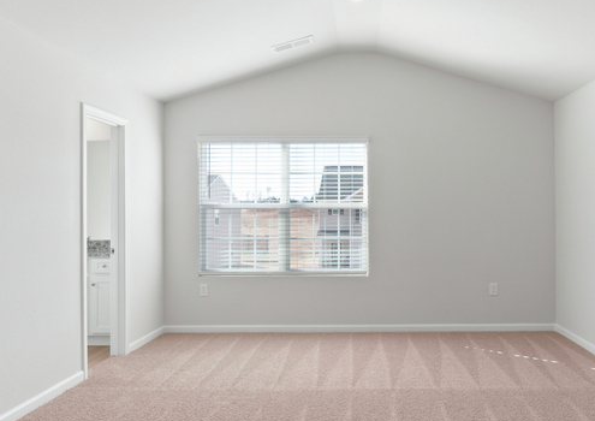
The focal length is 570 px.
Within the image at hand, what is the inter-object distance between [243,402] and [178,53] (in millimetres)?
2634

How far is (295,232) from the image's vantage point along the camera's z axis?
5.68m

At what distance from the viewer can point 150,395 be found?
3794 millimetres

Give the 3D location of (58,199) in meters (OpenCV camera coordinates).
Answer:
(-1.54, -0.07, 3.93)

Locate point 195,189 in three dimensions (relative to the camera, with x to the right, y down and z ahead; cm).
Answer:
(-98, -20, 574)

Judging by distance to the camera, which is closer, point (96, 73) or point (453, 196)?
point (96, 73)

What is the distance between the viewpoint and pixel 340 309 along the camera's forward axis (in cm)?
556

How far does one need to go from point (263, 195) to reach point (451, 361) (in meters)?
2.43

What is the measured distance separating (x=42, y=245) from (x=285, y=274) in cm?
241

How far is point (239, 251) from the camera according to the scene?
225 inches

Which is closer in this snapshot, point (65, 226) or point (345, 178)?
point (65, 226)

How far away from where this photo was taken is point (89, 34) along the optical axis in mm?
3801

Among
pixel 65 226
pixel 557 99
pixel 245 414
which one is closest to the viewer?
pixel 245 414

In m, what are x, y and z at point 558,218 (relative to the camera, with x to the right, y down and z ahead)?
(2.52, 0.08, 5.27)

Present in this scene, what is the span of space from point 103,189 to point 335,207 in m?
2.36

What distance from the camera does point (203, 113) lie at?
18.9ft

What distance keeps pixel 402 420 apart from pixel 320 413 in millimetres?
483

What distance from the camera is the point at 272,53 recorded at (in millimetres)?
5087

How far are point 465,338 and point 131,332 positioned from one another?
2.94 meters

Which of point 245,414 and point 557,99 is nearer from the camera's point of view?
point 245,414

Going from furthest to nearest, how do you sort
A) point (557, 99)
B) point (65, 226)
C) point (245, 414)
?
point (557, 99) > point (65, 226) > point (245, 414)

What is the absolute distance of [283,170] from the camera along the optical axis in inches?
224

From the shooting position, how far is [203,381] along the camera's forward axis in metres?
4.05
